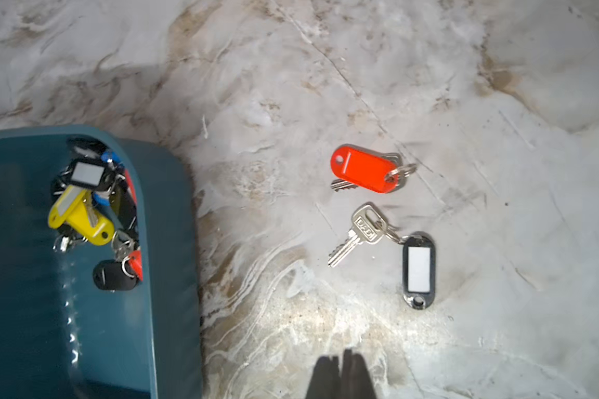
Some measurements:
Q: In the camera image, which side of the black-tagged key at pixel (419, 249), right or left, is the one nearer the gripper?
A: Left
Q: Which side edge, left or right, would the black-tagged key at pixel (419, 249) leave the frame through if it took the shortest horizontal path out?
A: Right
